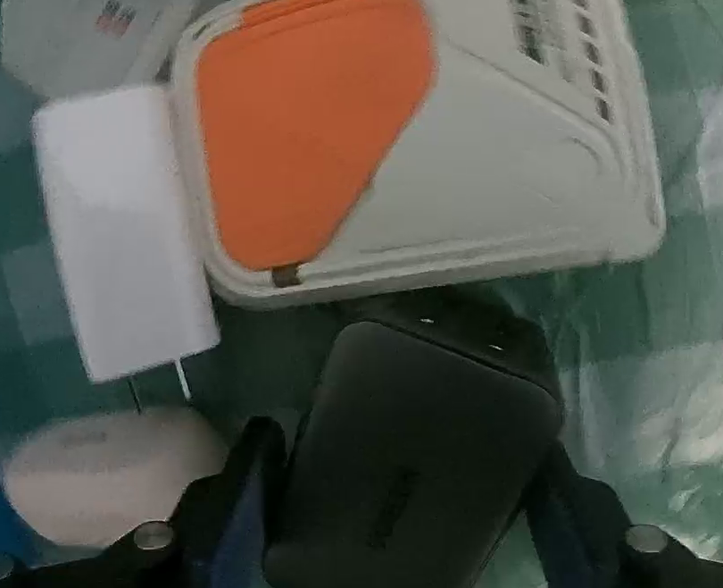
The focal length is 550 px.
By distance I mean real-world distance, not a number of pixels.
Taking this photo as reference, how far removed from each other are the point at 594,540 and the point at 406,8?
0.294 ft

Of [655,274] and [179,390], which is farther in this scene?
[179,390]

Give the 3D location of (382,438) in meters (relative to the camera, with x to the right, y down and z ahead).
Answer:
(0.003, 0.024, 0.091)

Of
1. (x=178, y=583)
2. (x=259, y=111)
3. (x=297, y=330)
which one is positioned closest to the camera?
(x=178, y=583)

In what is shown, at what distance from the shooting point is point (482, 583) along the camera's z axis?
0.121 m

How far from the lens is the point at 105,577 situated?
0.067m

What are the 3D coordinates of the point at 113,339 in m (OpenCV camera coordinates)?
(-0.047, 0.008, 0.097)

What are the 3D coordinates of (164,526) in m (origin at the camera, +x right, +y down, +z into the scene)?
(-0.032, 0.037, 0.078)

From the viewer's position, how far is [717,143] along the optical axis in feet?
0.306

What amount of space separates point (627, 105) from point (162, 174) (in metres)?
0.081

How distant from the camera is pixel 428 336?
0.286 ft

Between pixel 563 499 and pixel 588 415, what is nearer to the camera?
pixel 563 499

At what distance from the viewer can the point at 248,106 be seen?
0.300 ft

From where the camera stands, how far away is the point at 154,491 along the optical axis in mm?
106

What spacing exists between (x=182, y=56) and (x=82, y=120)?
0.022 meters

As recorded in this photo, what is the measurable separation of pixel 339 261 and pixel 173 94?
4.6 centimetres

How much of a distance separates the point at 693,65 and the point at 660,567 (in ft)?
0.312

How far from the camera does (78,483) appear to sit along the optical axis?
109 mm

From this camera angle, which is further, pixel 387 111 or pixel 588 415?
pixel 588 415

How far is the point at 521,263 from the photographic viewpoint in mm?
85

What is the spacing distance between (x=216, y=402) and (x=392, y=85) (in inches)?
3.39

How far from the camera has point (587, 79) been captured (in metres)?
0.075

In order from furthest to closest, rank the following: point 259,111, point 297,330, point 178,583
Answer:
point 297,330
point 259,111
point 178,583
